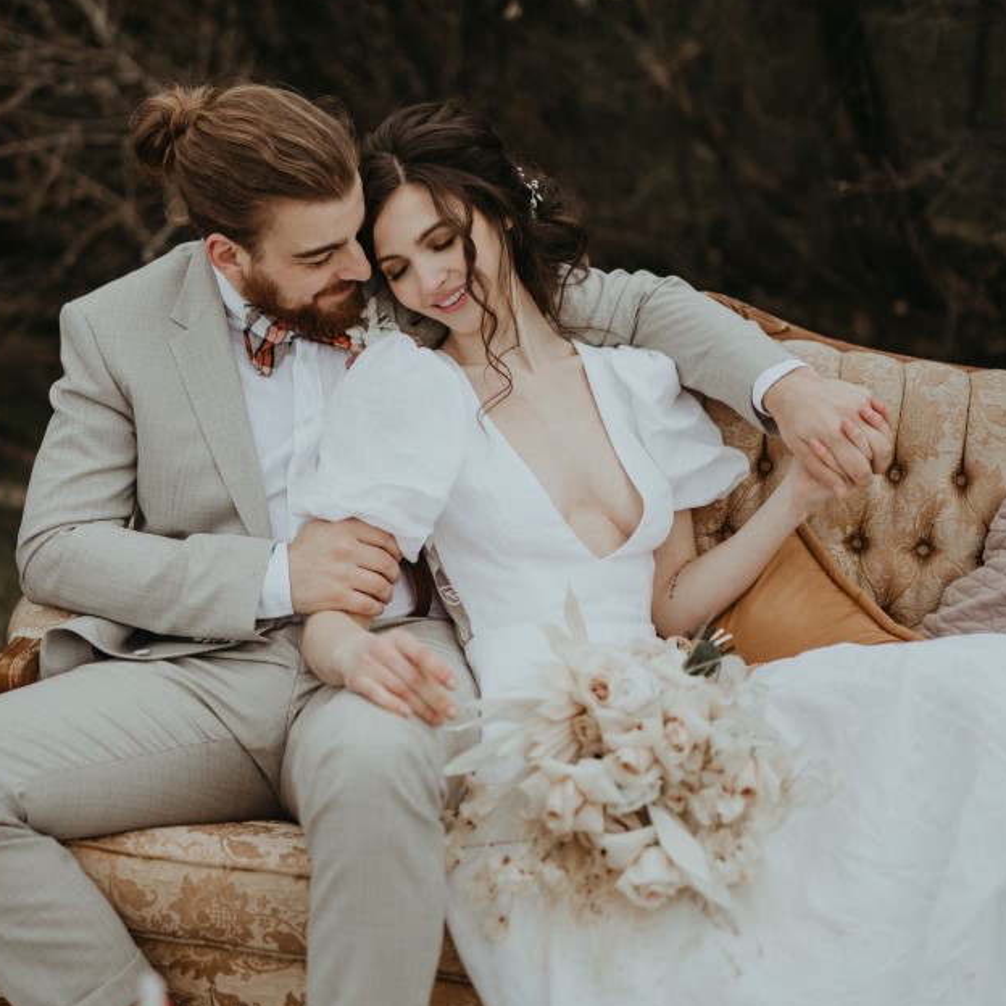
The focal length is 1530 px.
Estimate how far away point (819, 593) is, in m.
2.71
